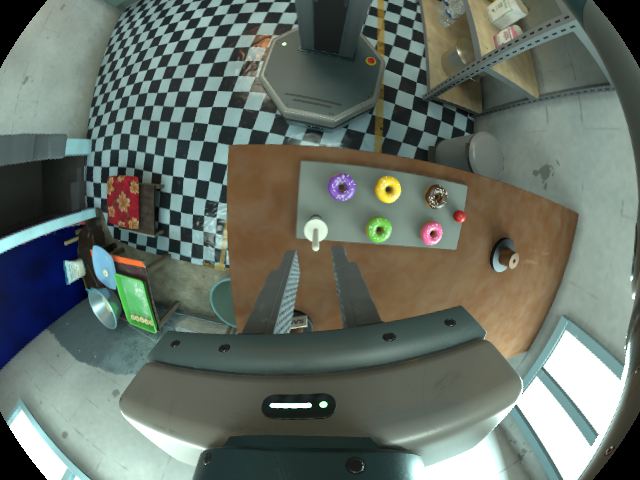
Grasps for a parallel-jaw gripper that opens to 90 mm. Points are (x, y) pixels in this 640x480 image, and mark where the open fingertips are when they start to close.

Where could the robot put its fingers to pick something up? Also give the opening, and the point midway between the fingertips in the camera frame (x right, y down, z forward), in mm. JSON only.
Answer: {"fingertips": [[382, 207], [388, 170]], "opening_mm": 66, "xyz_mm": [116, -90, 368]}

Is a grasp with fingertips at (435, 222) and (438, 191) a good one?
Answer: No

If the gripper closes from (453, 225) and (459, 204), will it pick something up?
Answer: Yes

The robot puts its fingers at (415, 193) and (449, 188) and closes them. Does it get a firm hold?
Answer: Yes

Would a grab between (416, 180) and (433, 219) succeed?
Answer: No

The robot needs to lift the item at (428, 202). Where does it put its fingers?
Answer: [[430, 213], [435, 178]]

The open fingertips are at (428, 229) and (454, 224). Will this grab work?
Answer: No

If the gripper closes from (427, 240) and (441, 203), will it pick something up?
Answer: No

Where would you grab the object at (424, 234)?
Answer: [[421, 246], [436, 216]]

